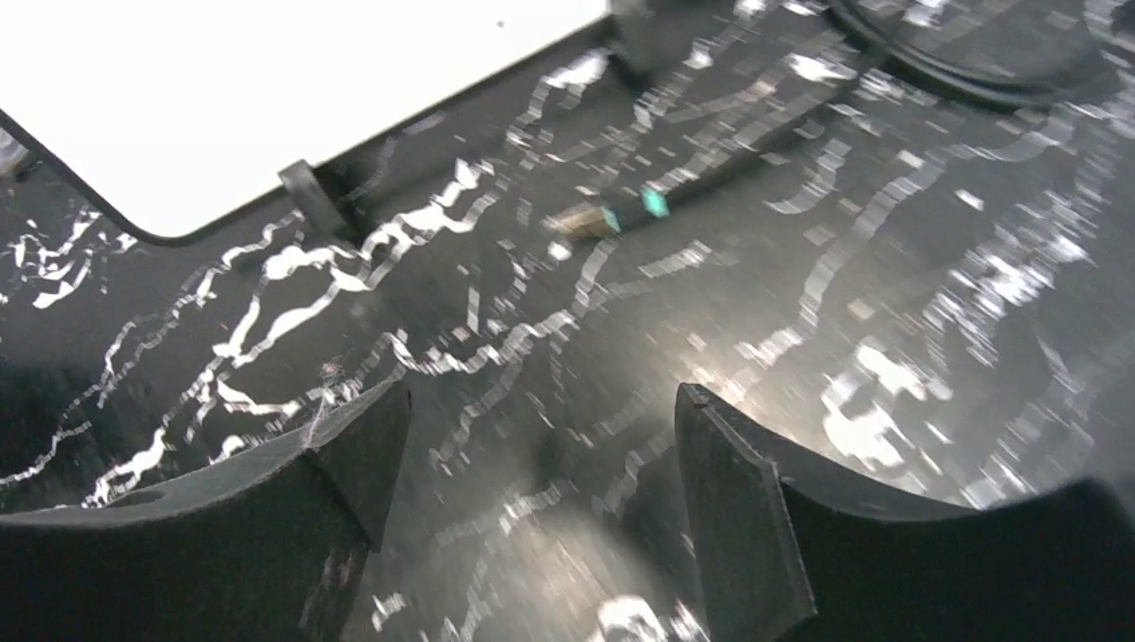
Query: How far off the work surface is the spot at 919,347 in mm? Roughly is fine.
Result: Its height is 0 mm.
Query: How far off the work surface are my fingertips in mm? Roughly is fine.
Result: I'd estimate 86 mm.
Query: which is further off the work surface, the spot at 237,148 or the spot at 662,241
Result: The spot at 237,148 is higher.
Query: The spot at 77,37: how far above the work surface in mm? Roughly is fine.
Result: Its height is 87 mm.
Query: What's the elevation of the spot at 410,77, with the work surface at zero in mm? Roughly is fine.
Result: It's 37 mm up.
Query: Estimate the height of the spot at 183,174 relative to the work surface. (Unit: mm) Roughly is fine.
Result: Its height is 43 mm.
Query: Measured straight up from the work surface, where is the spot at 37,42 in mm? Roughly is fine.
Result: It's 90 mm up.
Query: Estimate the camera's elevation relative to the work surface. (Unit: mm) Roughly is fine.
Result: The camera is at 233 mm.
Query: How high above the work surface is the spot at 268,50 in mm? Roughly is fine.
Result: It's 63 mm up.
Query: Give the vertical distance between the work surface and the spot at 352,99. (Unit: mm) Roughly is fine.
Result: Its height is 39 mm.
